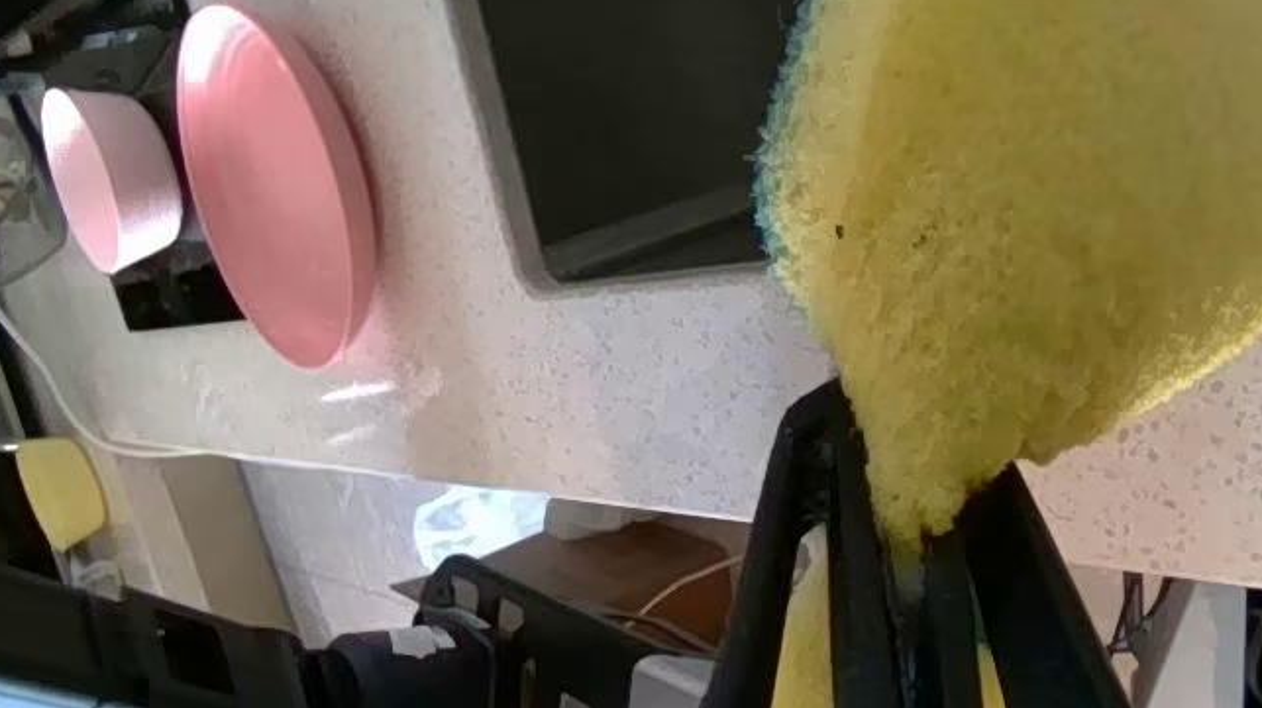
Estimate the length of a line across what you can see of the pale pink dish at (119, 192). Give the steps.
True size ≈ 11.1 cm
Edges: (82, 91), (144, 258)
Size in the image = √((144 − 82)² + (258 − 91)²) = 178 px
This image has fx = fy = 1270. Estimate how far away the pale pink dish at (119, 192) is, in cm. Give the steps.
Depth = focal length × true size / size in the image = 1270 × 11.1 / 178 = 79.2 cm
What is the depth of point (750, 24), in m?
0.673
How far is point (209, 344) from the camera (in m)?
0.926
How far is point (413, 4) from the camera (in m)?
0.583
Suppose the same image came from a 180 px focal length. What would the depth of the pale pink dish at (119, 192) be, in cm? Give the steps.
Depth = focal length × true size / size in the image = 180 × 11.1 / 178 = 11.2 cm
